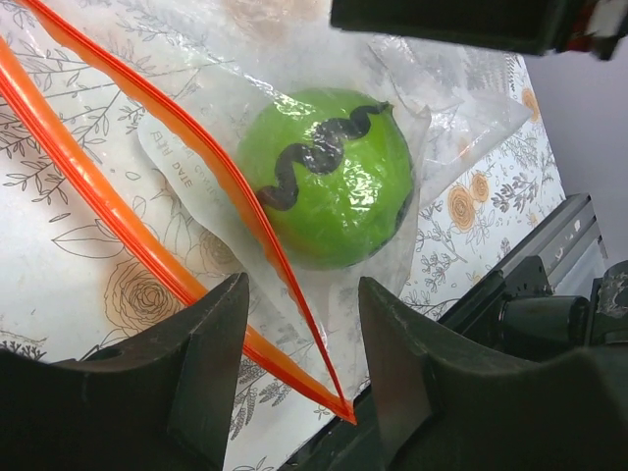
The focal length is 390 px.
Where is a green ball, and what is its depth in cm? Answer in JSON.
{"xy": [329, 177], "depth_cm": 15.2}
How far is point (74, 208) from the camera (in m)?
0.156
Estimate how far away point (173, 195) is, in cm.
18.1
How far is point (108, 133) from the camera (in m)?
0.167
